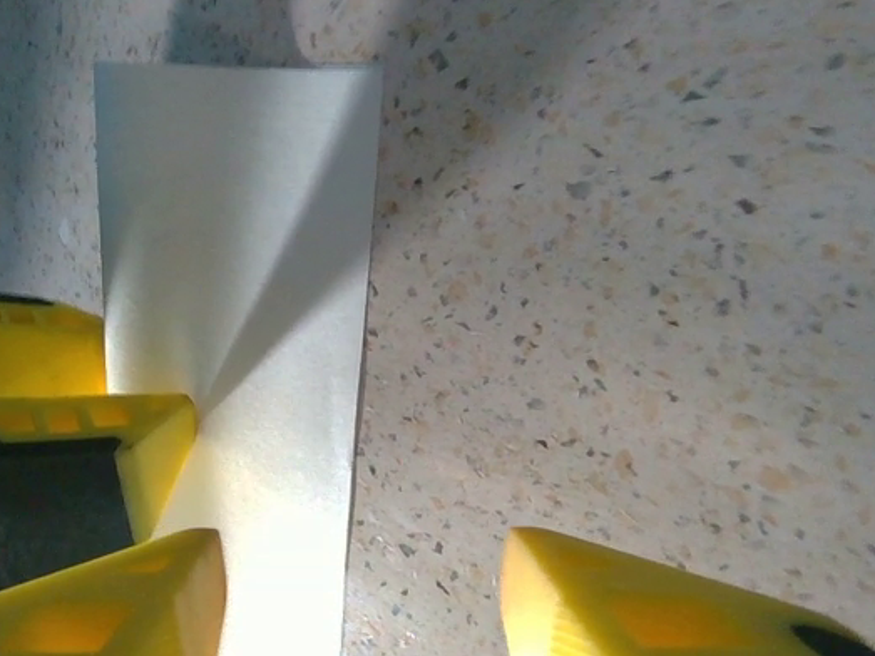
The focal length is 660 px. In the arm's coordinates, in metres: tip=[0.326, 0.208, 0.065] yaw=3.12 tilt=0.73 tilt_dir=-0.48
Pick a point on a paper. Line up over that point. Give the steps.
Paper: pixel (236, 173)
Going straight down, the gripper lands at: (529, 449)
Gap right in the image ≈ -0.084 m
Gap up in the image ≈ 0.060 m
Image right, in the arm's axes = (cos(yaw), sin(yaw)) = (cos(3.12), sin(3.12)) = (-1.000, 0.022)
Image up, in the arm's axes = (-sin(yaw), cos(yaw)) = (-0.022, -1.000)
Move = gap right × image right + gap up × image up = -0.084 × (-1.000, 0.022) + 0.060 × (-0.022, -1.000) = (0.083, -0.062) m
New position = tip + move = (0.326, 0.208) + (0.083, -0.062) = (0.409, 0.146) m
Distance to move = √(0.083² + (-0.062)²) = 0.104 m
Lined up to begin with (within 0.02 m)? 0.104 ≥ 0.02, so no
